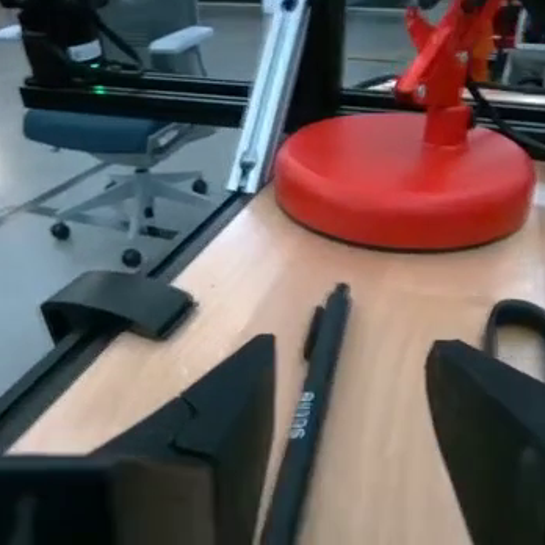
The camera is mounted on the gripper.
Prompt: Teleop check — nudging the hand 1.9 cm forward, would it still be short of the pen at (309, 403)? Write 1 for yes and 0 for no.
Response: 1

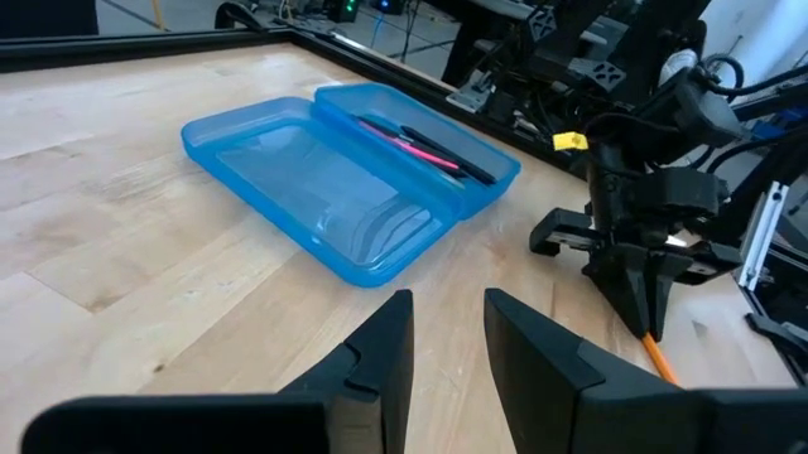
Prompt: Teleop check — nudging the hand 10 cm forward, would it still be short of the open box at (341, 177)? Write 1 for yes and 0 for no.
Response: 1

